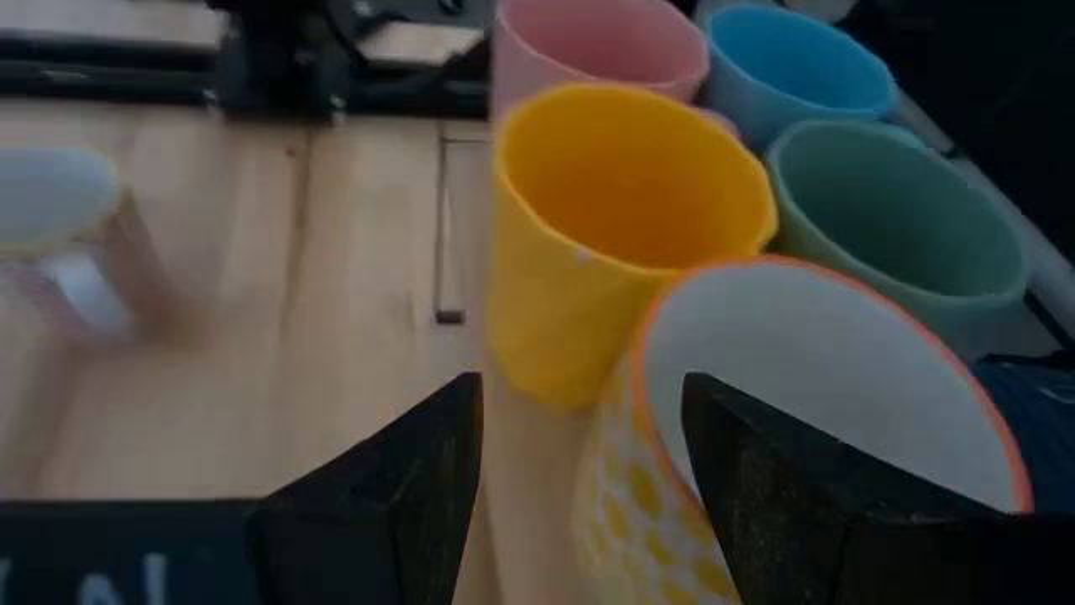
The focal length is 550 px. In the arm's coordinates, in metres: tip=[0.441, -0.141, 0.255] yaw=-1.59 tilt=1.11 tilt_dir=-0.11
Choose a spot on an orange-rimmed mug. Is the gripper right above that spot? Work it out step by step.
Orange-rimmed mug: at (79, 268)
Spot straight below the gripper: (519, 571)
Gap right in the picture ≈ -0.233 m
Gap up in the picture ≈ 0.149 m
Picture right, in the arm's axes = (cos(yaw), sin(yaw)) = (cos(-1.59), sin(-1.59)) = (-0.019, -1.000)
Picture up, in the arm's axes = (-sin(yaw), cos(yaw)) = (1.000, -0.019)
Move = gap right * picture right + gap up * picture up = -0.233 * (-0.019, -1.000) + 0.149 * (1.000, -0.019) = (0.153, 0.230) m
New position = tip + move = (0.441, -0.141) + (0.153, 0.230) = (0.594, 0.089) m
Distance to move = sqrt(0.153^2 + 0.230^2) = 0.276 m
Lined up (within 0.02 m)? 0.276 >= 0.02, so no
